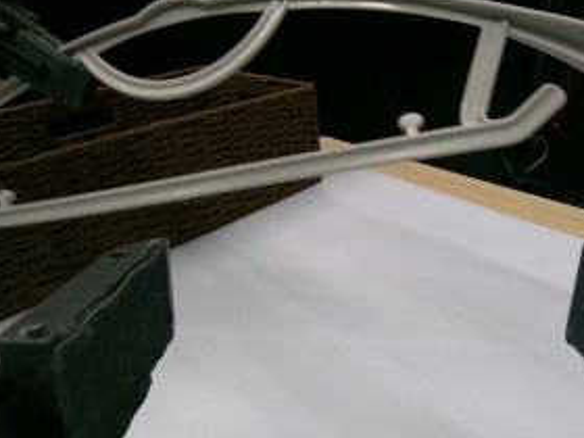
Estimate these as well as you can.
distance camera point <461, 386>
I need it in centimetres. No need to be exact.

About 28 centimetres from the camera.

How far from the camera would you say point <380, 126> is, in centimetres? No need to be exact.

I'd estimate 154 centimetres.

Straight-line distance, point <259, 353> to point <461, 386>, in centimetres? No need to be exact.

Close to 14 centimetres.

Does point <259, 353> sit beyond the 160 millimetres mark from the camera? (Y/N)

Y

